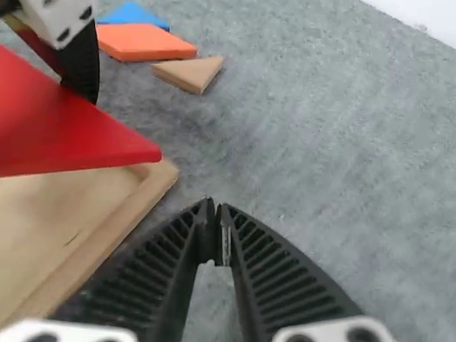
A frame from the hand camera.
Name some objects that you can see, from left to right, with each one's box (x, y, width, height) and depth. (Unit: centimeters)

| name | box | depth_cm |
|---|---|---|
| orange block | [97, 24, 100, 38] | 24.6 |
| blue block | [97, 1, 73, 30] | 27.0 |
| wooden triangle block | [152, 56, 72, 38] | 24.3 |

